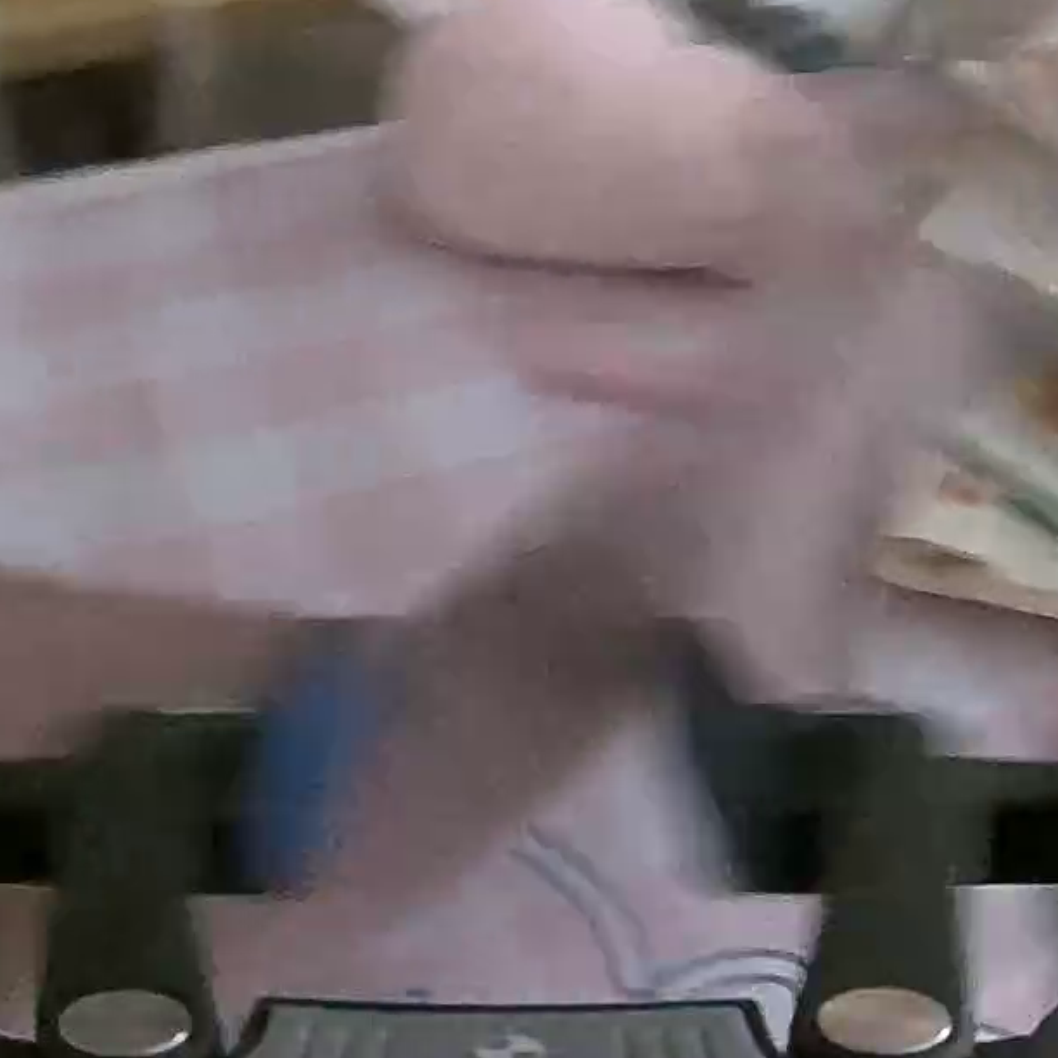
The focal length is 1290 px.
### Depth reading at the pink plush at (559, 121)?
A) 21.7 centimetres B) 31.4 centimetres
B)

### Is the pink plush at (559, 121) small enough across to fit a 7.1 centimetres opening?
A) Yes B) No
B)

